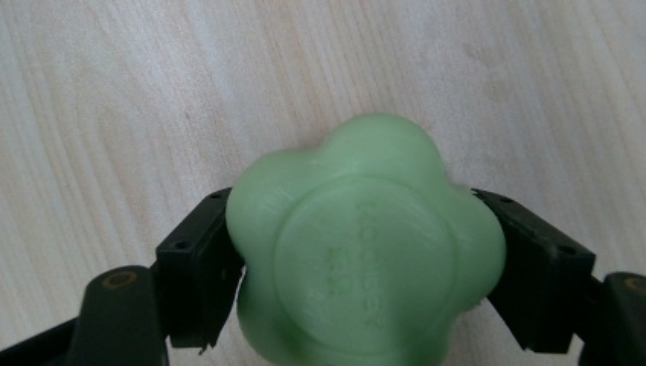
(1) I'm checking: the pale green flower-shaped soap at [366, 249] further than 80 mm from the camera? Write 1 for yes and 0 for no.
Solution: 0
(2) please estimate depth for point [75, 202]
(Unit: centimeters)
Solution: 10.4 cm
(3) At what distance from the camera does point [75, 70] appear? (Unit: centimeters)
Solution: 10.0 cm
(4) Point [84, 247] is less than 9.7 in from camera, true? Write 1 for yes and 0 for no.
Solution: 1
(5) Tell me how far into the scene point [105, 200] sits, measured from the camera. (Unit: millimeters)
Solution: 104 mm
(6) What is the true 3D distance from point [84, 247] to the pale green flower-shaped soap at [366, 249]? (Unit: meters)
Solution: 0.097 m
